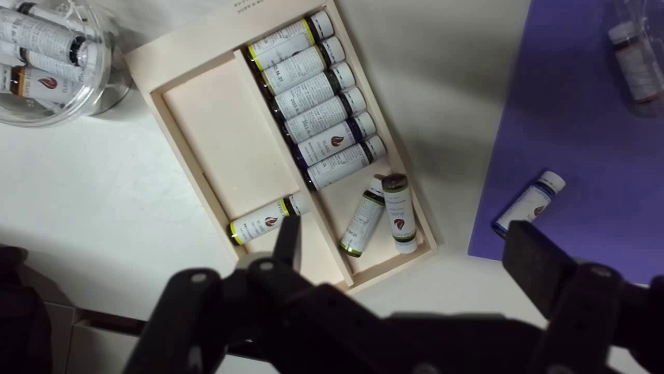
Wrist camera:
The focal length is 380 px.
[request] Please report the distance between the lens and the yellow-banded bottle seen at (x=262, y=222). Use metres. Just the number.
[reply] 0.355
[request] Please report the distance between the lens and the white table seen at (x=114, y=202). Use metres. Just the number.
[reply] 0.368
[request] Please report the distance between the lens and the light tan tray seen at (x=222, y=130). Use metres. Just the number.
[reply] 0.360
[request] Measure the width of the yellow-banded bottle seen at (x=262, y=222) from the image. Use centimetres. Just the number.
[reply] 2.3
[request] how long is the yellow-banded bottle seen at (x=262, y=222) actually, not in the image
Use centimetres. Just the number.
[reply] 7.4
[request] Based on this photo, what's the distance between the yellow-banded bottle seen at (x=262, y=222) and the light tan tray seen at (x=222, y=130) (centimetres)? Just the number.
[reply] 9.5
